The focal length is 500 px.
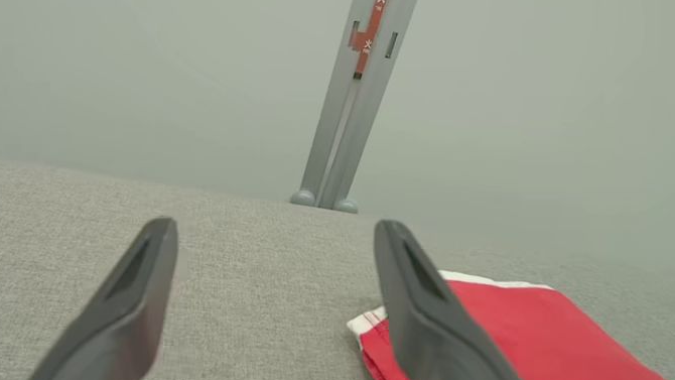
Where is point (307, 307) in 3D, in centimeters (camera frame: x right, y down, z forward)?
(-1.9, 7.5, 31.1)

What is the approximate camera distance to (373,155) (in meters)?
0.770

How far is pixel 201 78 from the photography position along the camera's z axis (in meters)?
0.661

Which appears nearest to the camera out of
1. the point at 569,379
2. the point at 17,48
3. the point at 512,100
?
the point at 569,379

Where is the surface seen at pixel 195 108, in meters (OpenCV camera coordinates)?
(-0.200, -0.116, 0.678)

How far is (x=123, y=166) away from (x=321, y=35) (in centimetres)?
34.2

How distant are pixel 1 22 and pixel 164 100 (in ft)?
0.744

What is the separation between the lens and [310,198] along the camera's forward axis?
30.80 inches

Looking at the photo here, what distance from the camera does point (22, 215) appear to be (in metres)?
0.313

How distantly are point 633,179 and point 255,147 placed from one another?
0.617 m

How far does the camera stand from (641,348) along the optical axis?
0.391 meters

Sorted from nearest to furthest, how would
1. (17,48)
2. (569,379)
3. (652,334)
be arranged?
(569,379) → (652,334) → (17,48)

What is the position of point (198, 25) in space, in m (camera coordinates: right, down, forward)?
(-0.181, -0.216, 0.630)

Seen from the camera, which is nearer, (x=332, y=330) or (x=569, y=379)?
(x=569, y=379)

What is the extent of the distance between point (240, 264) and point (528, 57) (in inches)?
22.71

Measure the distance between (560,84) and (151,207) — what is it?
633mm

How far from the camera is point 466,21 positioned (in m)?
0.702

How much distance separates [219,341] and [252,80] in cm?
48.1

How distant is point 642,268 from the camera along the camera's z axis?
0.564 m

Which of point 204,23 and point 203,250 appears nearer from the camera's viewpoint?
point 203,250

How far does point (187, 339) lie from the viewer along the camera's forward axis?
0.841 feet

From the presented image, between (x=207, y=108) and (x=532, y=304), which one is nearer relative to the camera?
(x=532, y=304)

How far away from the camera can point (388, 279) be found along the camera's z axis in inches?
3.82
